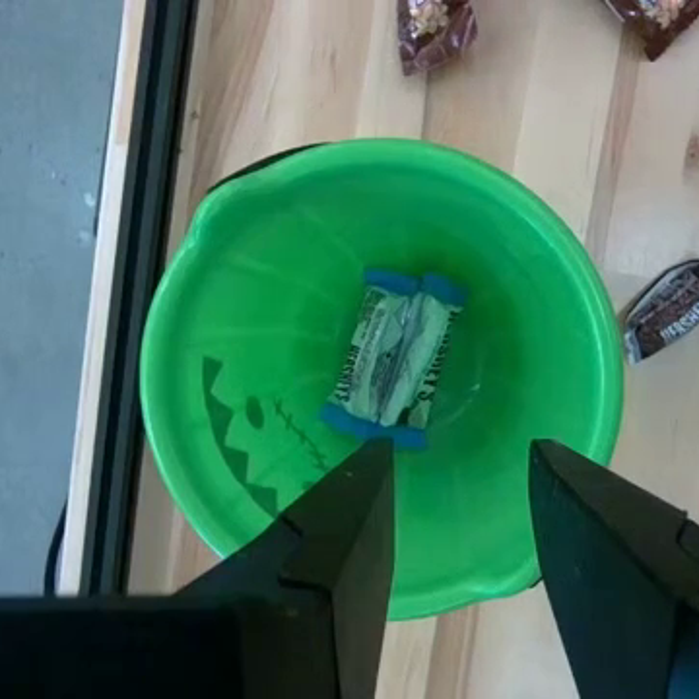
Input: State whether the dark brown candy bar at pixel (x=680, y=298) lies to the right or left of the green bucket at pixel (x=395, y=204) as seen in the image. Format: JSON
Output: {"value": "right"}
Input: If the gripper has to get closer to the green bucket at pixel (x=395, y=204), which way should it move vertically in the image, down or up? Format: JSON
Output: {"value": "up"}
